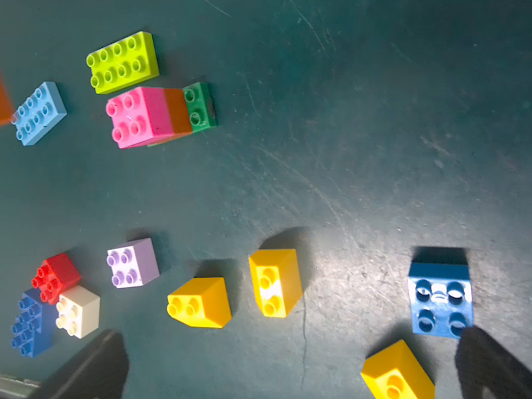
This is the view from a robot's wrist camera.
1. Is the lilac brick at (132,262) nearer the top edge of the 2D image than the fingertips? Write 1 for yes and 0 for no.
1.
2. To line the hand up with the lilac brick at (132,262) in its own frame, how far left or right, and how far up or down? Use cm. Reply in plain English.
Aligning the claw with the lilac brick at (132,262) in gripper coordinates takes 12.6 centimetres to the left and 11.0 centimetres down.
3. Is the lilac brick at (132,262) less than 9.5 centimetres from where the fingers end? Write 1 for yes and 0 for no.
0
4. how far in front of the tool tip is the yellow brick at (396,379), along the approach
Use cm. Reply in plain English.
In the gripper's forward direction, the gap from the tips to the yellow brick at (396,379) measures 5.8 centimetres.
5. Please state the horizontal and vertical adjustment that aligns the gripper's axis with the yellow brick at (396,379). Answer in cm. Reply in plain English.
In the gripper's own frame, pointing the fingers straight at the yellow brick at (396,379) calls for a shift of 6.3 centimetres to the right and 10.1 centimetres down.
